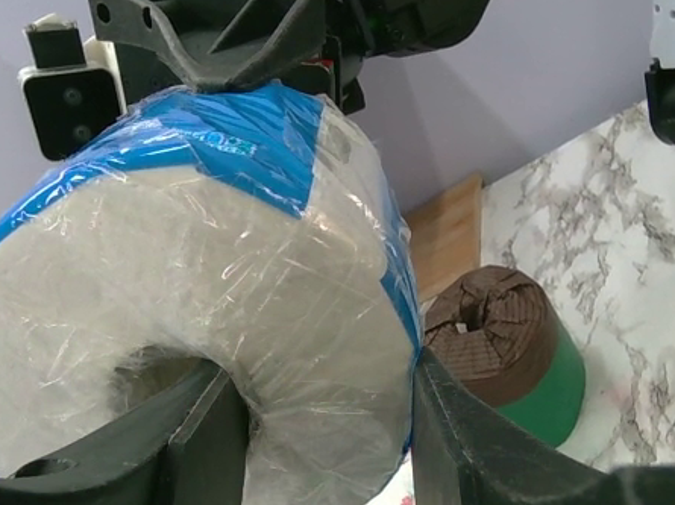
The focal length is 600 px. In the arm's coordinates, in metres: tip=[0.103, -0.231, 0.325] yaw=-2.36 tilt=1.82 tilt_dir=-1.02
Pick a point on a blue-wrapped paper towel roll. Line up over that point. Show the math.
Blue-wrapped paper towel roll: at (226, 228)
Going straight down, the gripper lands at: (335, 362)
Gap right in the picture ≈ 0.016 m, ignoring height (the point only appears left of the landing spot because of the viewpoint)
Gap up in the picture ≈ -0.017 m, ignoring height (the point only appears above the landing spot because of the viewpoint)
Picture right, in the arm's axes = (cos(yaw), sin(yaw)) = (cos(-2.36), sin(-2.36)) = (-0.710, -0.704)
Picture up, in the arm's axes = (-sin(yaw), cos(yaw)) = (0.704, -0.710)
Move = gap right * picture right + gap up * picture up = 0.016 * (-0.710, -0.704) + (-0.017) * (0.704, -0.710) = (-0.023, 0.001) m
Target = tip + move = (0.103, -0.231) + (-0.023, 0.001) = (0.080, -0.230) m
Length of the move = sqrt((-0.023)^2 + 0.001^2) = 0.023 m
Already lined up (within 0.02 m)? 0.023 >= 0.02, so no
